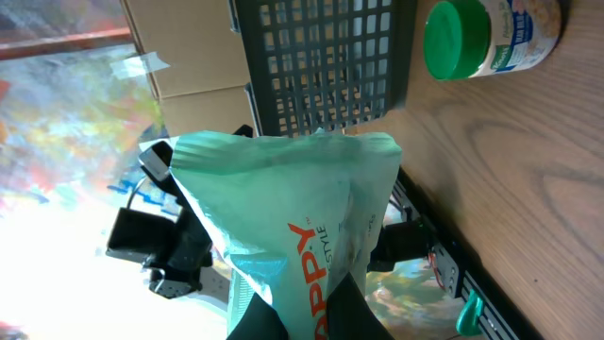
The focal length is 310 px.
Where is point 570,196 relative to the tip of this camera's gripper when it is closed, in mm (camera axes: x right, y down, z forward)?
(226, -11, 158)

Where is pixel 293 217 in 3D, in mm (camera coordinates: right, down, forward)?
(-1, 12, 78)

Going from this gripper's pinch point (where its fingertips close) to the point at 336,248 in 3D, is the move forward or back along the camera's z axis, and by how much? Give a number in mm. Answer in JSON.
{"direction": "back", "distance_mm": 17}

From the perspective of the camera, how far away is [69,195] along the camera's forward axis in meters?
1.209

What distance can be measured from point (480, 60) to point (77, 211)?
1.475 metres

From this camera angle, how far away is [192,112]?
98.6cm

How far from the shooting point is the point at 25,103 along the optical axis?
3.382ft

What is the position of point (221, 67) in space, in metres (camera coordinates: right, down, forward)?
(-0.234, -0.304, 0.918)

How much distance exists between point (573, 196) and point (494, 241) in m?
0.127

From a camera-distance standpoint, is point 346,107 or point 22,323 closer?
point 346,107

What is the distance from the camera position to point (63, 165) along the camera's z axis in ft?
3.772

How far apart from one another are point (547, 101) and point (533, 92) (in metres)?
0.017

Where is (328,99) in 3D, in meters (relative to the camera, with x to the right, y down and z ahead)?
(0.051, -0.118, 0.525)

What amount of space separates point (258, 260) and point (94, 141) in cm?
129.3

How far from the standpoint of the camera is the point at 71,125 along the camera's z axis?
1085mm

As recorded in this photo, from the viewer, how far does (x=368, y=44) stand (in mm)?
476

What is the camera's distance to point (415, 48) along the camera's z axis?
0.487 meters

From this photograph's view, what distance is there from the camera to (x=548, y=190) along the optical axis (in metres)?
0.273

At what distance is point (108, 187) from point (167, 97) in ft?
1.753

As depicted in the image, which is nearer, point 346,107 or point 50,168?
point 346,107

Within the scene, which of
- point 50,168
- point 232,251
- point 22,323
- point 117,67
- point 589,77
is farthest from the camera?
point 22,323

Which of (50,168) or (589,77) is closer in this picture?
(589,77)

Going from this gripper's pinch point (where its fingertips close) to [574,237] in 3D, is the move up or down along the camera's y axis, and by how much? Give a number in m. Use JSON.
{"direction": "down", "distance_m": 0.023}

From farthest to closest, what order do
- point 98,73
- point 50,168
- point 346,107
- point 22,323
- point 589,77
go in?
1. point 22,323
2. point 50,168
3. point 98,73
4. point 346,107
5. point 589,77

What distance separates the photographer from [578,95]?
0.230 meters

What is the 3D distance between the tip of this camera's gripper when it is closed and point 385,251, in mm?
431

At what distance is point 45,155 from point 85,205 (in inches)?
9.38
